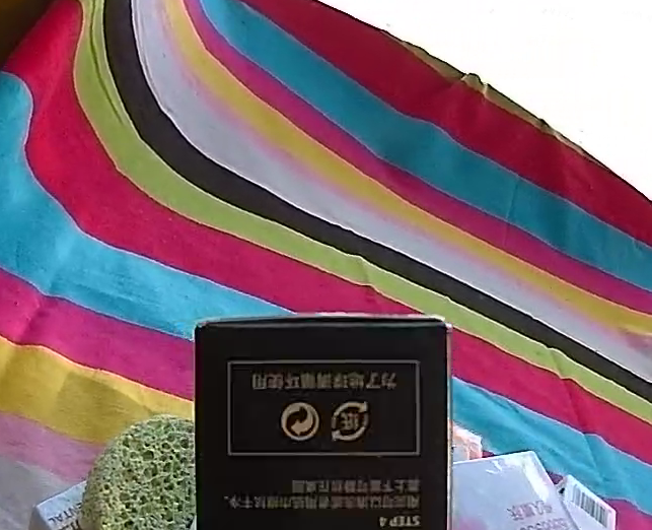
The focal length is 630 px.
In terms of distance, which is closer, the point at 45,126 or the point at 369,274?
the point at 45,126

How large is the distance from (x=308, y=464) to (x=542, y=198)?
691 mm

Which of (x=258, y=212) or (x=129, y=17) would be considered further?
(x=258, y=212)

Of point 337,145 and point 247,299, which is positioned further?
point 337,145

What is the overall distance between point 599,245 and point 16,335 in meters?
0.671

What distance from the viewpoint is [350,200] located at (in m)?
0.584

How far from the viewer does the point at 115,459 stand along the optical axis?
7.82 inches

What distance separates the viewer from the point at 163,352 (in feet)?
1.018

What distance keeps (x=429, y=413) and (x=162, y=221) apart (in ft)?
1.148

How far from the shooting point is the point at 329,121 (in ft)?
2.144

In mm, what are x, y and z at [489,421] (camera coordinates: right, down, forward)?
(107, 99, 388)

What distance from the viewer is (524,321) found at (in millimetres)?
553

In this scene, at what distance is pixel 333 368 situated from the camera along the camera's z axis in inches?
3.52

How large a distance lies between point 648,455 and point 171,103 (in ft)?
1.610

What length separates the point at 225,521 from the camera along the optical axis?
8.4 centimetres

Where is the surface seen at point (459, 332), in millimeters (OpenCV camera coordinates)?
(102, 50, 472)

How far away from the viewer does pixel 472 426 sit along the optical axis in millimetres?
375

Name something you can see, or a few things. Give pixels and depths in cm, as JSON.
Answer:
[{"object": "green sponge", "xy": [139, 519], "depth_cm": 19.2}, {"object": "tall black carton", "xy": [320, 500], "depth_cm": 8.5}]
